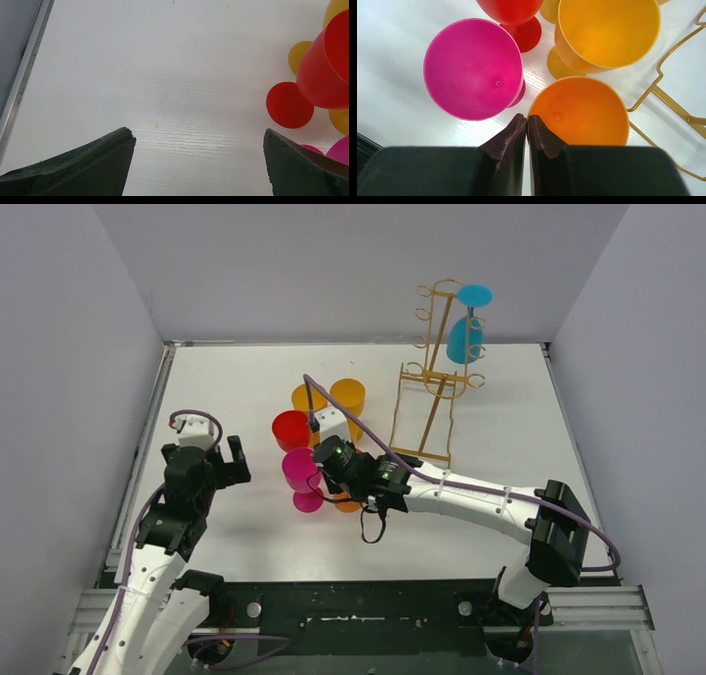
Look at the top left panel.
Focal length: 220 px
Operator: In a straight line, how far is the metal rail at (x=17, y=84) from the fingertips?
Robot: 34.1 cm
